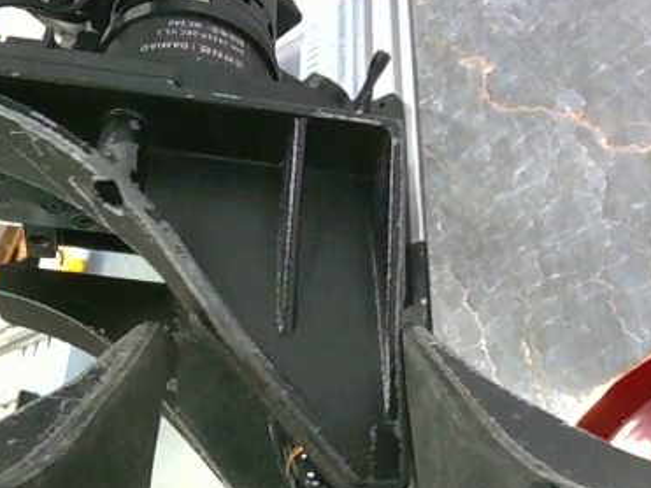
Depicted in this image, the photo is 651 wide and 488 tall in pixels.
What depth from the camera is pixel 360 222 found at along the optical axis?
160 millimetres

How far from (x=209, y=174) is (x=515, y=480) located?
0.338ft

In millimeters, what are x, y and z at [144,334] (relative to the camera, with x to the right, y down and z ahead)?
(-36, 18, 136)

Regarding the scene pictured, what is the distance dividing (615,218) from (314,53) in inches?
14.93

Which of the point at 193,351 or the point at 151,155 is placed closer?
the point at 151,155

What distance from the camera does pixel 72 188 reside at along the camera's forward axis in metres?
0.145

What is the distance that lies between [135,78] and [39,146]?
25mm

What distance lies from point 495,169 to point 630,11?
0.140 metres

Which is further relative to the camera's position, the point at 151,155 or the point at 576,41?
the point at 576,41

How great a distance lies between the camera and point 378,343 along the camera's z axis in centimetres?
14.4

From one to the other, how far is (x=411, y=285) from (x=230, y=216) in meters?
0.359

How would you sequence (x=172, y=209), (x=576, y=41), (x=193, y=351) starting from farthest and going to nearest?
1. (x=576, y=41)
2. (x=193, y=351)
3. (x=172, y=209)

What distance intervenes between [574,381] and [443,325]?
0.323 feet

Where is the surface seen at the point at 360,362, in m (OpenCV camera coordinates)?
(0.007, 0.024, 0.140)

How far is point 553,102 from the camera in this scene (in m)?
0.491

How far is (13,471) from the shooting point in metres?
0.073

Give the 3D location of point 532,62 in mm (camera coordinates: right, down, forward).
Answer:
(154, -135, 519)

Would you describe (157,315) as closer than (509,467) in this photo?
No

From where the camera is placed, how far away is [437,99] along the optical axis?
56.6 cm

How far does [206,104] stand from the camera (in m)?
0.149

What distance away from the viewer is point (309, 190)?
161 mm

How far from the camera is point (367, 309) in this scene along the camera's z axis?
148 millimetres

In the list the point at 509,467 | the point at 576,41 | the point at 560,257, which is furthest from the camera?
the point at 576,41
